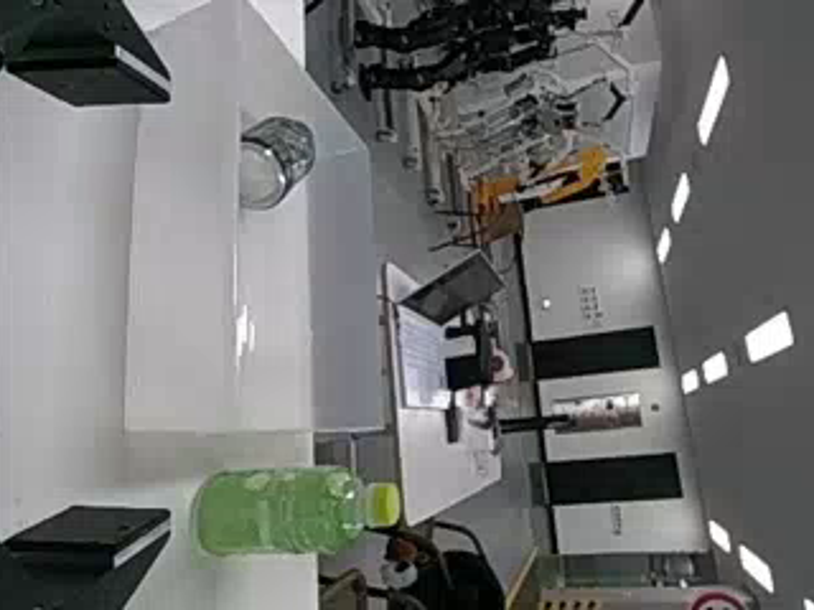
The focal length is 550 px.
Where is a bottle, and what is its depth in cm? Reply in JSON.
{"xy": [286, 509], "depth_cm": 39.7}
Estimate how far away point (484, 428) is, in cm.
197.7
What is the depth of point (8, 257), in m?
0.303
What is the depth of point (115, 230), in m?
0.376
